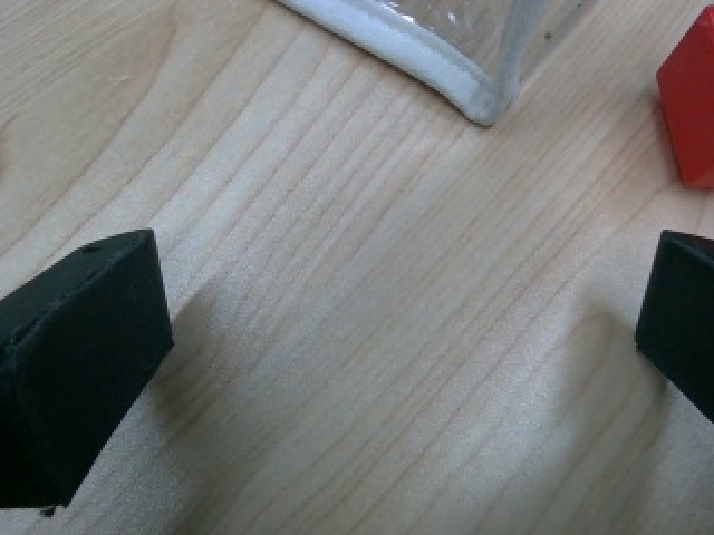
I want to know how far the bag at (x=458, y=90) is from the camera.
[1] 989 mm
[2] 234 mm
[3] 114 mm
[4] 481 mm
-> [3]
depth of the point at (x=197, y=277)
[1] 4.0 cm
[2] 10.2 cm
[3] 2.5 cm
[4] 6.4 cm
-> [2]
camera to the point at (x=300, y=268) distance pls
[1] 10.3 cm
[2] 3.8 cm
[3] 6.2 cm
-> [1]
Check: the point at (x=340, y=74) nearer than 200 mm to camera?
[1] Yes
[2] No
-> [1]
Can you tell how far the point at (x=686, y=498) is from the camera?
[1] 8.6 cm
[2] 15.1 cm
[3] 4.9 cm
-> [1]
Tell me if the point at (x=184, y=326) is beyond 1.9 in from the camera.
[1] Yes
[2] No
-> [1]
